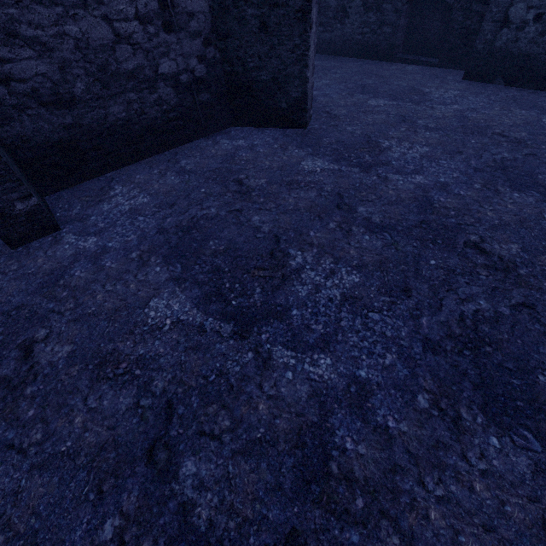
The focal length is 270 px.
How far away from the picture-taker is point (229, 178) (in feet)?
14.6

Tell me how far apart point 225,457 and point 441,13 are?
11366 millimetres

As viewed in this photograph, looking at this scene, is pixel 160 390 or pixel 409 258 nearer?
pixel 160 390

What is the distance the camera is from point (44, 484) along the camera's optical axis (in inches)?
72.7

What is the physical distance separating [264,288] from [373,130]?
4.35m

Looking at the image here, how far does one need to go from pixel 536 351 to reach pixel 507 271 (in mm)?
905

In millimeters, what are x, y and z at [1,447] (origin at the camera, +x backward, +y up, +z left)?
(-2016, -1288, 2006)

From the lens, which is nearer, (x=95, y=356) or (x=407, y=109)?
(x=95, y=356)

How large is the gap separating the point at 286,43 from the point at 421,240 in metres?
4.14

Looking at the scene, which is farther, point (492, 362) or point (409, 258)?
point (409, 258)

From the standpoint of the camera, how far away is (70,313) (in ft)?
9.23

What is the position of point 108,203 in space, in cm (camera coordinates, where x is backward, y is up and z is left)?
(-420, 107, 253)

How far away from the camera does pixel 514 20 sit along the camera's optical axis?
5926mm

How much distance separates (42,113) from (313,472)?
18.1 feet

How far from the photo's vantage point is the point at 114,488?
1806mm

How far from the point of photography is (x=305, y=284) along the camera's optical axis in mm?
2857

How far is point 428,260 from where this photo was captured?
2.96m

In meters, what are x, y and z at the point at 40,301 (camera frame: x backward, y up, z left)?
(-2.95, -0.31, 2.51)

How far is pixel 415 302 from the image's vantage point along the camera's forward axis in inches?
103

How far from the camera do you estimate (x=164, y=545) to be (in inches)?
63.2

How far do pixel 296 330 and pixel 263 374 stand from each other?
500 millimetres

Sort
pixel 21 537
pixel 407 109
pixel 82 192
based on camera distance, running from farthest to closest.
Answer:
pixel 407 109 → pixel 82 192 → pixel 21 537

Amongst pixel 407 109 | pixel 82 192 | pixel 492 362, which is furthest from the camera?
pixel 407 109
